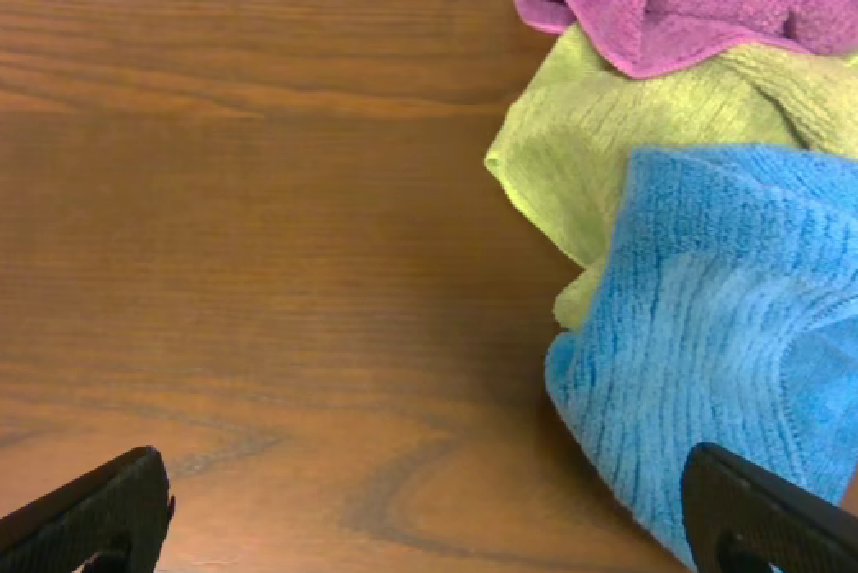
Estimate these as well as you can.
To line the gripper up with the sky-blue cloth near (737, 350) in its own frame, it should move 13.9 cm to the right and 4.7 cm down.
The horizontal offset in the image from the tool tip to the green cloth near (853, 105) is 19.5 cm to the right.
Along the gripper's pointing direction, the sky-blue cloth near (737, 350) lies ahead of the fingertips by 12.8 cm.
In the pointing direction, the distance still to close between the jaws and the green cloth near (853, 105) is 17.9 cm.
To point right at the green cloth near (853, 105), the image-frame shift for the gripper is up.
